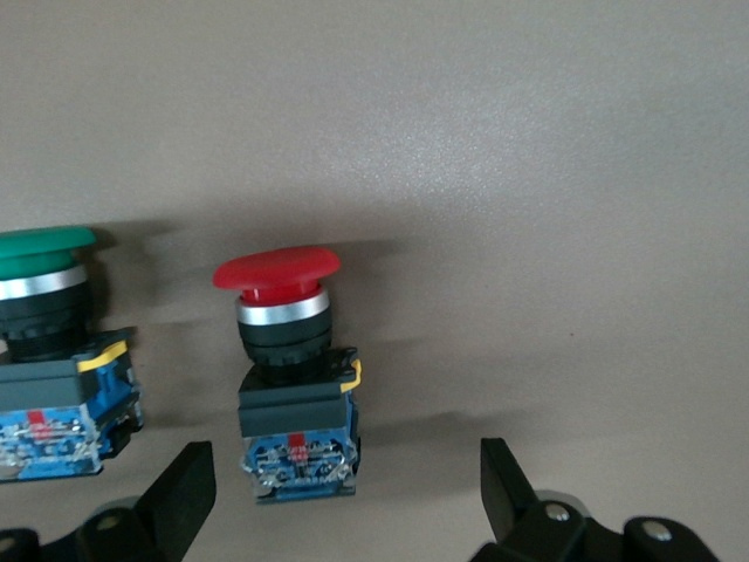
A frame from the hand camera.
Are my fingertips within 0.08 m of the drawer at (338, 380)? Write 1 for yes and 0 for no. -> I can't see the drawer here.
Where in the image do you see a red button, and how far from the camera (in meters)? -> (286, 375), 0.146 m
